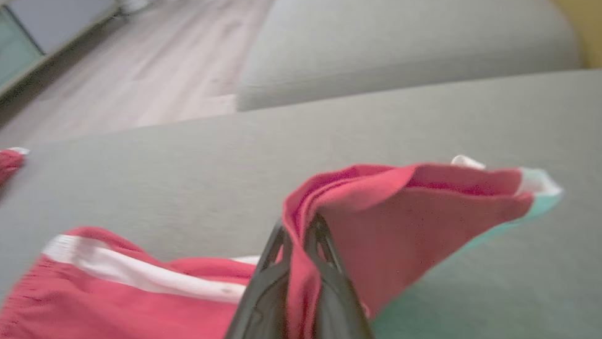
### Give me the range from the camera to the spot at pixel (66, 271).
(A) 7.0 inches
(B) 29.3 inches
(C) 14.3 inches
A

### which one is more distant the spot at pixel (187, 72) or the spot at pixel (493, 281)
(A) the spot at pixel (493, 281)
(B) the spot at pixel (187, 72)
B

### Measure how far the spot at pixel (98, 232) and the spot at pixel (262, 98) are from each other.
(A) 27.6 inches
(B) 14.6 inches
B

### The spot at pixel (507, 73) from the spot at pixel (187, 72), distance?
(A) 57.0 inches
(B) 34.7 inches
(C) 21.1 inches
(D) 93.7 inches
A

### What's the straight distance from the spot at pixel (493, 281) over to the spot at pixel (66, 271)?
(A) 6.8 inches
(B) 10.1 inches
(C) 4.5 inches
B

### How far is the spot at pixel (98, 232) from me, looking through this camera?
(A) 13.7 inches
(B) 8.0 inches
B

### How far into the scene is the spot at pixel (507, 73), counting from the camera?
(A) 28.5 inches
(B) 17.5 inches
B

